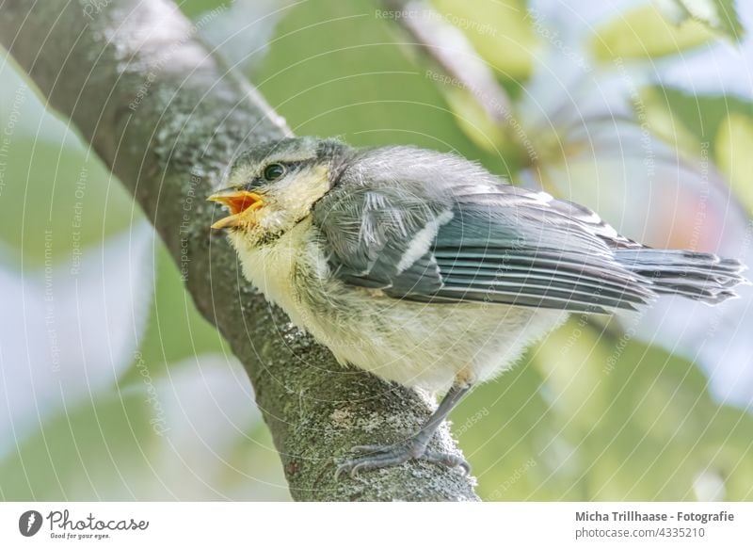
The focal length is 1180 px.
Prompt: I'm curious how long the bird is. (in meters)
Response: Probably 0.096 m.

